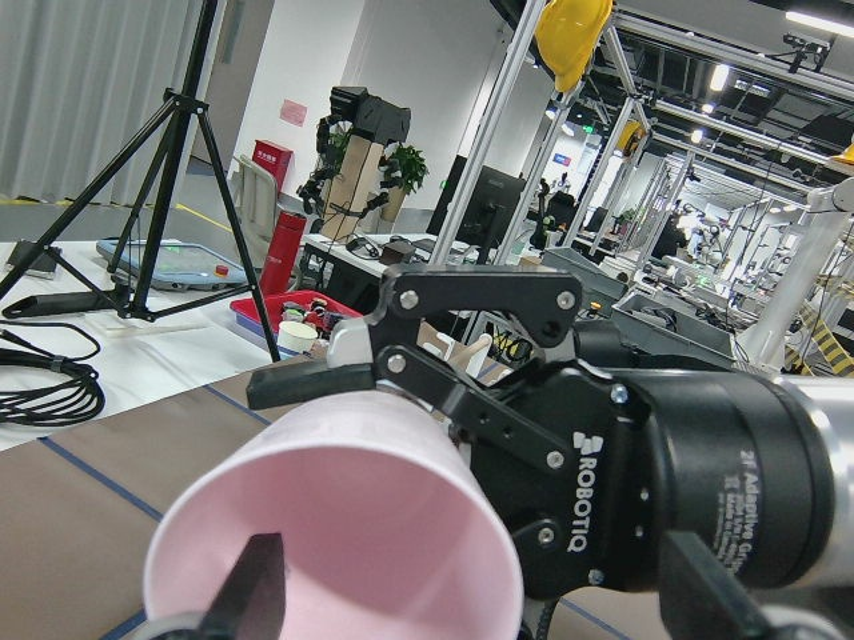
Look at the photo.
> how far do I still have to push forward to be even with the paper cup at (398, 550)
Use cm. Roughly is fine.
Only counting the approach direction, the paper cup at (398, 550) is forward of the fingertip plane by 2 cm.
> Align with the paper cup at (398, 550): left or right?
To center on the paper cup at (398, 550), the arm must translate left.
